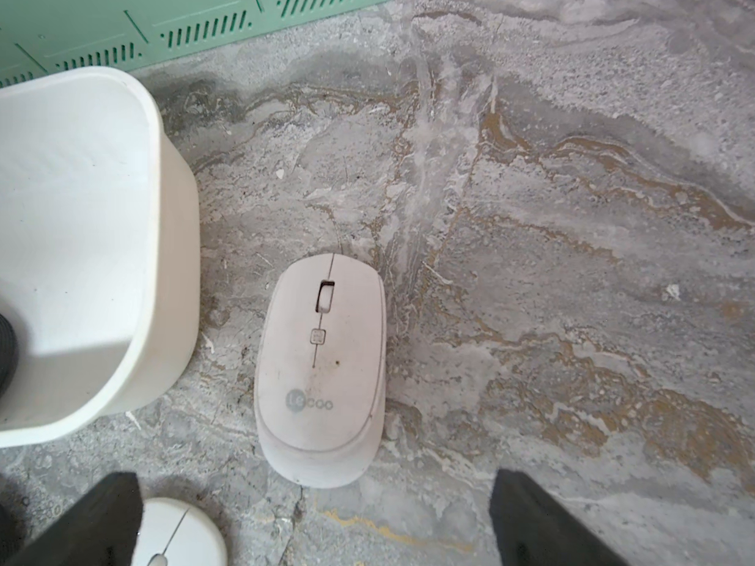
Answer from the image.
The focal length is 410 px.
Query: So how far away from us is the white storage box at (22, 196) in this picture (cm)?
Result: about 28.2cm
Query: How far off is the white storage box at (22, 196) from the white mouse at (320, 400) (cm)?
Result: about 25.0cm
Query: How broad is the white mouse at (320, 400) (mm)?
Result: about 58mm
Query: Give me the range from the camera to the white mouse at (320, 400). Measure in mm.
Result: about 174mm
